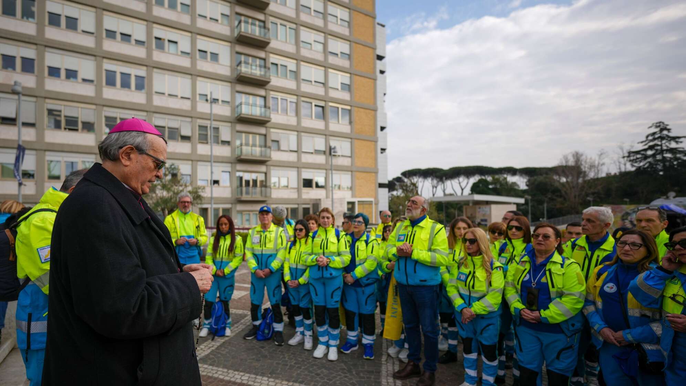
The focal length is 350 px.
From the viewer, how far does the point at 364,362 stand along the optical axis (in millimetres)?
5172

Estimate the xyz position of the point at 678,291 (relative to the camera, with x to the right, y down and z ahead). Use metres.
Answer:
(2.70, 0.79, 2.79)

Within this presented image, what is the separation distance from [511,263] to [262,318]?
415 centimetres

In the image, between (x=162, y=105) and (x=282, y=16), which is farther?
(x=282, y=16)

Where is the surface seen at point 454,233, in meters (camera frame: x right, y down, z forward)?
(1.82, 0.66, 5.65)

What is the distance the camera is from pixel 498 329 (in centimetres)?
409

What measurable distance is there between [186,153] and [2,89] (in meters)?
11.0

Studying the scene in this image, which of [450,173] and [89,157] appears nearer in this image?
[89,157]

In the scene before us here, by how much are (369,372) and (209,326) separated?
3068 mm

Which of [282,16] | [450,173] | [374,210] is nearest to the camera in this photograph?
[282,16]

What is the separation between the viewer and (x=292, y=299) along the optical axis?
19.7 ft

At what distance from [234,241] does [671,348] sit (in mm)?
5884

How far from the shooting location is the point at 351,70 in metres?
36.0

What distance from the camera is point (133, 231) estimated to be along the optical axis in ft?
5.09

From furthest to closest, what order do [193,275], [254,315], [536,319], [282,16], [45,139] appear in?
1. [282,16]
2. [45,139]
3. [254,315]
4. [536,319]
5. [193,275]

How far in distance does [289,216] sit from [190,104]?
1249cm

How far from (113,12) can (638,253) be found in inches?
1220

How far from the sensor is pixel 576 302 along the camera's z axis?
3.49 metres

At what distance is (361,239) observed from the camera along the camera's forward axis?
589 cm

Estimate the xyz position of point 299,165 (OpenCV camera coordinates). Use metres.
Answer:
(-4.16, -2.62, 33.03)

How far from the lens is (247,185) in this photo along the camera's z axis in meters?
30.8

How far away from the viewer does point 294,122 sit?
32.8 meters

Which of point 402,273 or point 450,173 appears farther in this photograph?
point 450,173
